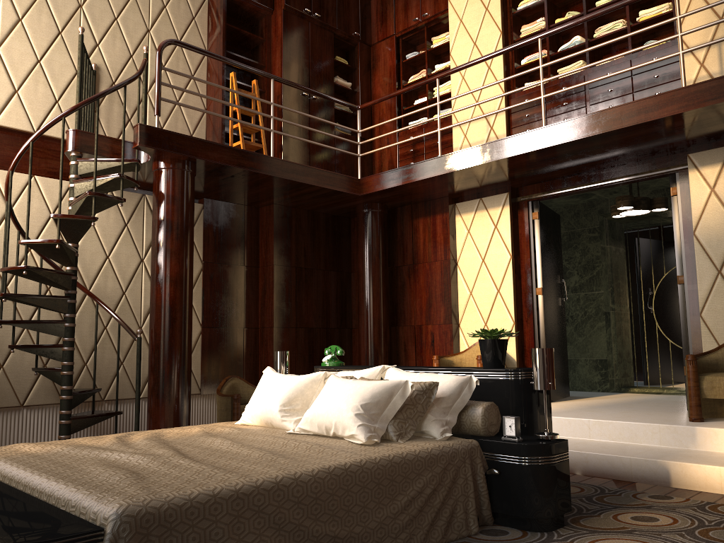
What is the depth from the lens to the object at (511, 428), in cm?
270.9
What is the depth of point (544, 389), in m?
2.692
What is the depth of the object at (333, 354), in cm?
403.2
